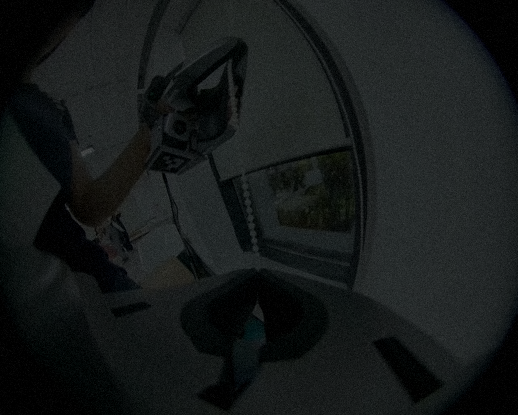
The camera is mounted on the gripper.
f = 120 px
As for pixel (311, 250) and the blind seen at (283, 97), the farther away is pixel (311, 250).
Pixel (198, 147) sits 14 cm from the camera.
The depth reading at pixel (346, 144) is 29 cm.
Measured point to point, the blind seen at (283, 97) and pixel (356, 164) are 32 cm apart.
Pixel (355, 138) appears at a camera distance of 23 cm.
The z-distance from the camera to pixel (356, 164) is 26 cm.
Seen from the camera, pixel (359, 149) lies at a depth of 24 cm.
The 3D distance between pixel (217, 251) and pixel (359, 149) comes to 90 cm.
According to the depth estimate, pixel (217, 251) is 79 cm from the camera.
